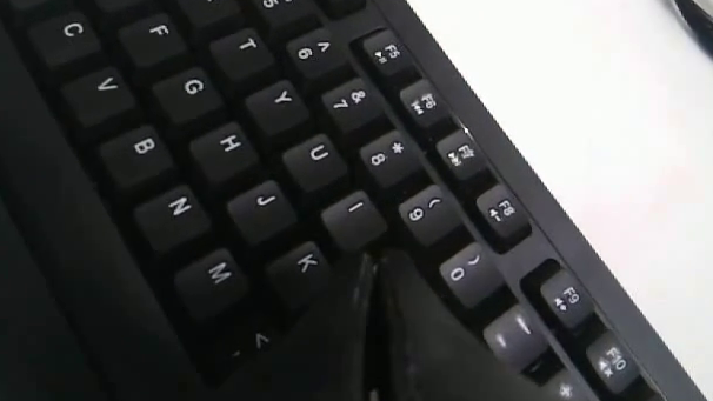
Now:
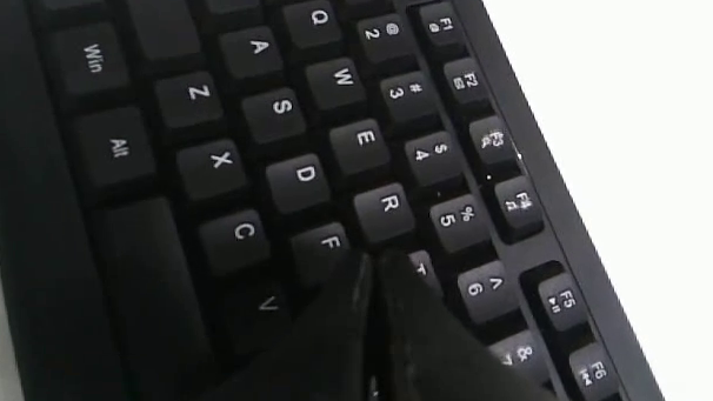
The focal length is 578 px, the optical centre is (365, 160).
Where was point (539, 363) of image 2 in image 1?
[373, 103]
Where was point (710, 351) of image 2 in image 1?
[556, 104]
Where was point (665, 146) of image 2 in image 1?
out of view
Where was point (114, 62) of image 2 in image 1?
out of view
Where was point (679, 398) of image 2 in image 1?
[532, 144]
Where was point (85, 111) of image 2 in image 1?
out of view
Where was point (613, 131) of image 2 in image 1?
out of view
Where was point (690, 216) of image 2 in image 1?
[522, 0]
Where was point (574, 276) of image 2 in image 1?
[400, 36]
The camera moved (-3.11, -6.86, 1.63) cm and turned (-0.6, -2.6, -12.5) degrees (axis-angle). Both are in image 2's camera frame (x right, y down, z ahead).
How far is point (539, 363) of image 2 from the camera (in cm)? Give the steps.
Same point in image 1: (373, 103)
Lens distortion: small
Without the rotation = (373, 103) rotated by (0.6, 2.6, 12.5) degrees = (412, 103)
Parallax in y = 103 - 363 = -260 px
Pixels from centre = 103 - 160 = -57 px
Depth = (focal length * move down - pixels from centre * move ahead) / parallax = (578 * (-6.86) - (-57) * 1.63) / (-260) = (-3965.08 - (-92.91)) / (-260) = -3872.17 / (-260) = 14.9 cm
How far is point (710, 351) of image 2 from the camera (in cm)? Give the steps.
Same point in image 1: (556, 104)
Lens distortion: small
Without the rotation = (556, 104) rotated by (0.6, 2.6, 12.5) degrees = (594, 143)
Parallax in y = 143 - 351 = -208 px
Pixels from centre = 143 - 160 = -17 px
Depth = (focal length * move down - pixels from centre * move ahead) / parallax = (578 * (-6.86) - (-17) * 1.63) / (-208) = (-3965.08 - (-27.71)) / (-208) = -3937.37 / (-208) = 18.9 cm
